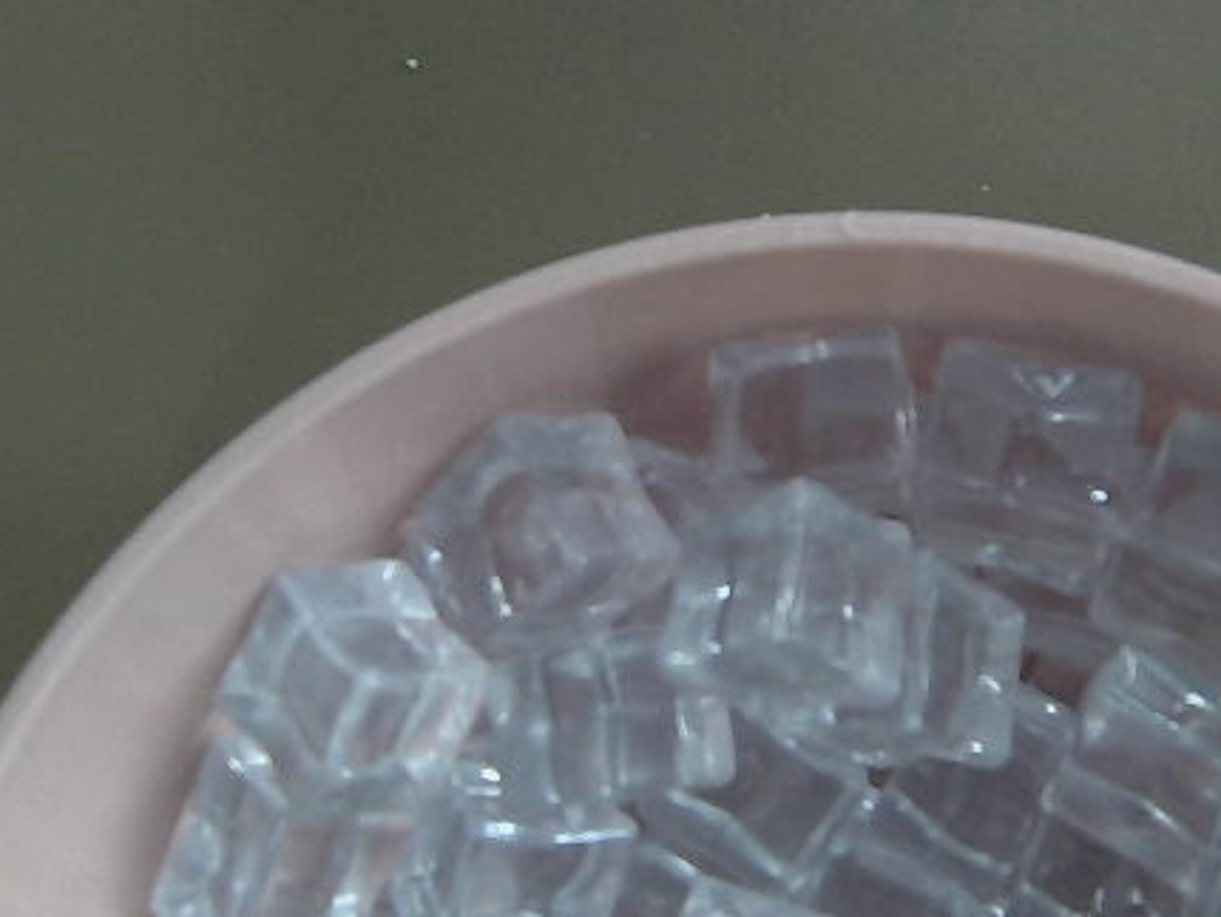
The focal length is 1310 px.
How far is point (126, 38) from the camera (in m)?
0.243
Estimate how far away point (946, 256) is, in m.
0.136
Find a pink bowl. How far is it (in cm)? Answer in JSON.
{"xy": [26, 895], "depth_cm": 14.1}
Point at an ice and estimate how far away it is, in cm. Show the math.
Position in the image: (538, 540)
Edge pixels: (432, 584), (638, 481)
Size in pixels = sqrt((638 - 432)^2 + (584 - 481)^2) = 230 px
Actual size: about 2.9 cm
Depth = focal length * actual size / size in pixels = 1310 * 2.9 / 230 = 16.5 cm
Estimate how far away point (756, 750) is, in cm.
16.8
